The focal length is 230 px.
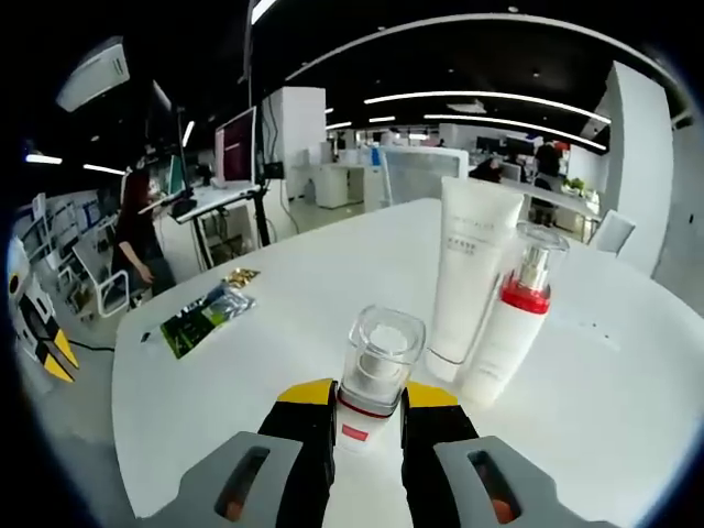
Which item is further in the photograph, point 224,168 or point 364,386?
point 224,168

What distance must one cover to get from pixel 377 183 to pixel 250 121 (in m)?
2.416

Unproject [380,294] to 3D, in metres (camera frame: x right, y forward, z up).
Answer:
(0.020, 0.348, -0.027)

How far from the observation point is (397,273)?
401 millimetres

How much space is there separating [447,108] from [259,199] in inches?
231.45

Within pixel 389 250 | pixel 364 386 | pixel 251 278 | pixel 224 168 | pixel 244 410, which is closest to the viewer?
pixel 364 386

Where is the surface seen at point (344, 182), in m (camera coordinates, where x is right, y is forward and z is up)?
(-0.360, 3.574, 1.537)

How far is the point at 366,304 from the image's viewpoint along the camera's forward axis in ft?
1.074

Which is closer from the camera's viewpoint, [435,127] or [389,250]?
[389,250]

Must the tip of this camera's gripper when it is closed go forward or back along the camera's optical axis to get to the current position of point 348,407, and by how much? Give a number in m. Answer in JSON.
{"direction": "back", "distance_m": 0.033}

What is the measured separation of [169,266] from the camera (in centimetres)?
125.5

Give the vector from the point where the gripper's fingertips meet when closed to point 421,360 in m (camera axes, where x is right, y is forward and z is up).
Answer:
(0.048, 0.109, -0.036)

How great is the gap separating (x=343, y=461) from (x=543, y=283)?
19.7cm

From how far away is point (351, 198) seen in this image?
382.3 cm

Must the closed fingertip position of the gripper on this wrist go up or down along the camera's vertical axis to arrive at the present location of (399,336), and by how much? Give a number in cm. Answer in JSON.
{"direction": "up", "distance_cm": 3.2}

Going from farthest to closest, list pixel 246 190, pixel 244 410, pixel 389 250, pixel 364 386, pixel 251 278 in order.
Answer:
pixel 246 190 > pixel 389 250 > pixel 251 278 > pixel 244 410 > pixel 364 386

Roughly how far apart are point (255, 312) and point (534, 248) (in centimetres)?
33.6

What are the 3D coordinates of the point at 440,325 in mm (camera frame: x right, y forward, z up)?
(62, 187, -41)

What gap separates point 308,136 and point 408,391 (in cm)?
472.5

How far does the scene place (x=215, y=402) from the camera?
178 mm

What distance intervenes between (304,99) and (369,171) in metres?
2.473

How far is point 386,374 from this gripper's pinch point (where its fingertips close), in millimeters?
47

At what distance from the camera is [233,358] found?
0.234 meters

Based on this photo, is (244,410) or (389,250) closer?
(244,410)

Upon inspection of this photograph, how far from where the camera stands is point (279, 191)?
1844 mm

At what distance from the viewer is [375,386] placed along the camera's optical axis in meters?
0.086

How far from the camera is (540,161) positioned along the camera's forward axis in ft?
8.965
